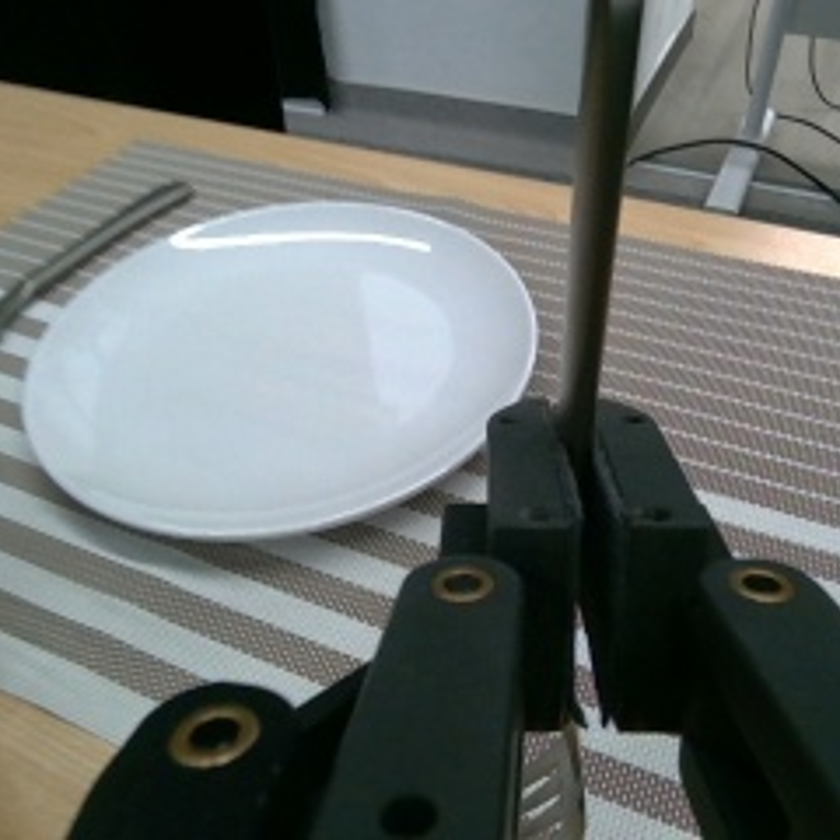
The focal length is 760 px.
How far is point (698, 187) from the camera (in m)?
1.619
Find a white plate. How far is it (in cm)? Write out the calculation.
Location: (274, 372)
Endpoints: (29, 371), (530, 371)
Apparent span = 530 − 29 = 501 px
Actual span ≈ 19.6 cm
Distance from the camera = focal length × actual span / apparent span = 760 × 19.6 / 501 = 29.7 cm
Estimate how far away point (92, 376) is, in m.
0.305
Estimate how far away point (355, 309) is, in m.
0.340
